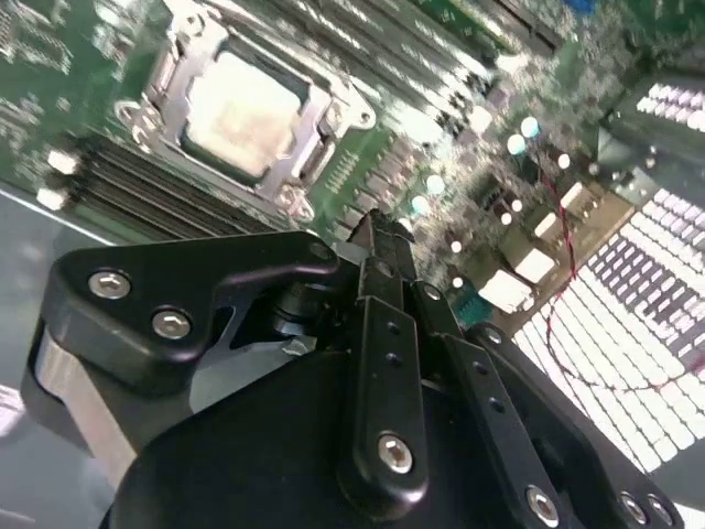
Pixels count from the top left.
Looking at the spot at pixel column 90, row 300 and the cpu cover near column 320, row 123, the one further back is the cpu cover near column 320, row 123.
The range from the camera to the spot at pixel column 235, row 200 is 22 centimetres.
The distance of the cpu cover near column 320, row 123 from the spot at pixel column 235, row 200 is about 6 centimetres.
